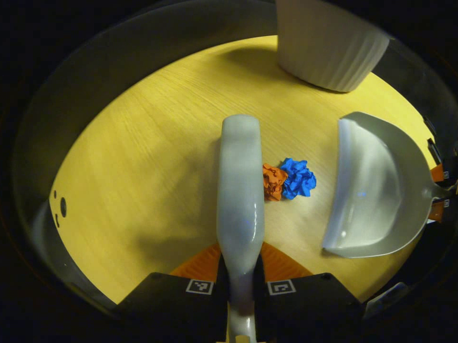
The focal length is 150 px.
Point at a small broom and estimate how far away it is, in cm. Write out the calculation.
Pixel: (240, 191)
Opposite edges: (216, 228), (264, 228)
Size in the image = 264 - 216 = 48 px
True size ~ 3.5 cm
Depth = focal length * true size / size in the image = 150 * 3.5 / 48 = 10.9 cm
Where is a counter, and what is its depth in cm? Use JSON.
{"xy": [148, 156], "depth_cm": 17.2}
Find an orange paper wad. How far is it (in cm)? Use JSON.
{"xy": [273, 180], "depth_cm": 13.7}
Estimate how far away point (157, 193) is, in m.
0.161
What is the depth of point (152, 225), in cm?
15.3
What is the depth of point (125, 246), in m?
0.144
